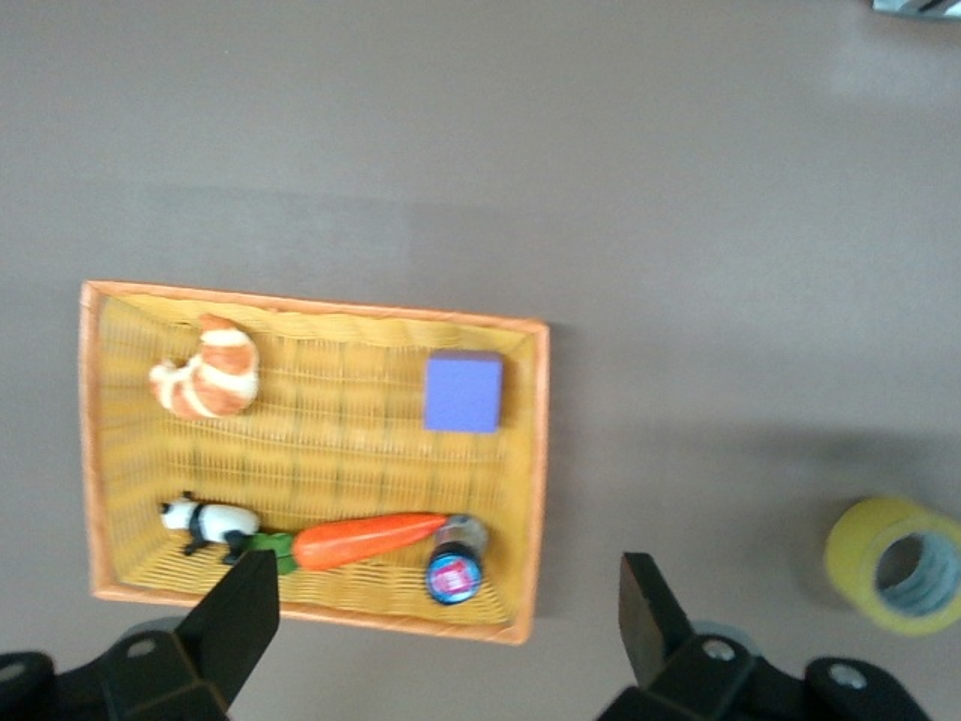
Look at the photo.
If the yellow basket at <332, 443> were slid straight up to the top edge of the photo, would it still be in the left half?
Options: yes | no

yes

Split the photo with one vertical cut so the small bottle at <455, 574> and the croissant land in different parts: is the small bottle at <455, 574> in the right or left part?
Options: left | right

right

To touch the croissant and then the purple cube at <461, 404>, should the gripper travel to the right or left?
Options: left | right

right

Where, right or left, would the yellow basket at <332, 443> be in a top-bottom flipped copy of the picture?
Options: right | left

left

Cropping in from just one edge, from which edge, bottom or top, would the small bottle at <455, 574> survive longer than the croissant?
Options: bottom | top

top

